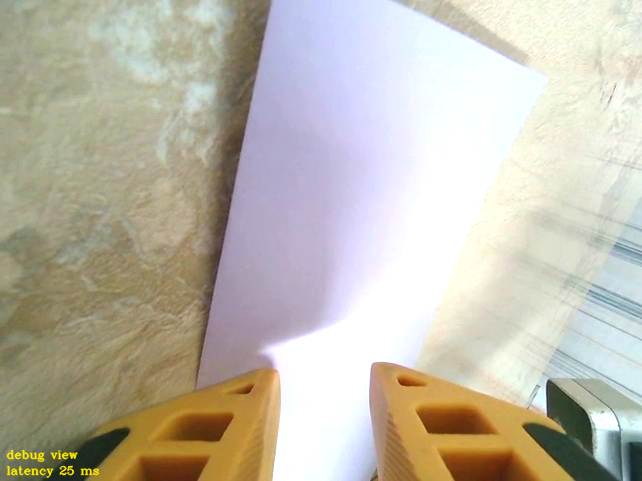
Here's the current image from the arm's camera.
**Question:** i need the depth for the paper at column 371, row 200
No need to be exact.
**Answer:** 9 centimeters

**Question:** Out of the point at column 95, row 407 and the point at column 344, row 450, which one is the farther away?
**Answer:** the point at column 344, row 450

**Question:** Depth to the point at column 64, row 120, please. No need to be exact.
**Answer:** 4 centimeters

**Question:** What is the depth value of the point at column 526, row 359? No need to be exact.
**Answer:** 38 centimeters

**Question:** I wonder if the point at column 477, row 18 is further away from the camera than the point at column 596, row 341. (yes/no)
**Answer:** no

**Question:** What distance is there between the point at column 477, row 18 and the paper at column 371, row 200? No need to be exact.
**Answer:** 5 centimeters

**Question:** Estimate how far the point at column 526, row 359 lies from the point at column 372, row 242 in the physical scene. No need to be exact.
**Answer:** 36 centimeters

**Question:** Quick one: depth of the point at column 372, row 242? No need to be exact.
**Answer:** 10 centimeters

